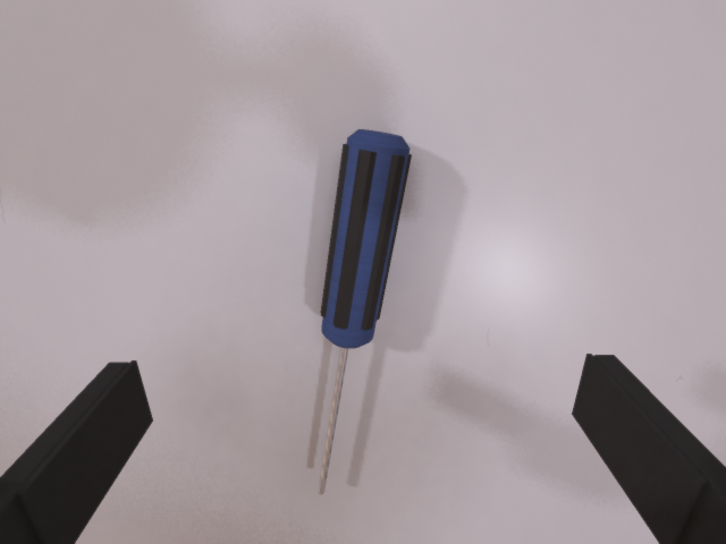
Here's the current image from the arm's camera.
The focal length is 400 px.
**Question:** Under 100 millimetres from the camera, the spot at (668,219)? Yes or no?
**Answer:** No.

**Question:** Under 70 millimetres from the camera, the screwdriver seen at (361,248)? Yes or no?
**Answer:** No.

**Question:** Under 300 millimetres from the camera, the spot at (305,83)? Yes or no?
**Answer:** Yes.

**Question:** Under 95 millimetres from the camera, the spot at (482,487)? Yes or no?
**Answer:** No.

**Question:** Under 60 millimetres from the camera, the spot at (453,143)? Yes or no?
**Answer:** No.

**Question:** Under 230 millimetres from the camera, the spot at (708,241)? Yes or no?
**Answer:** Yes.

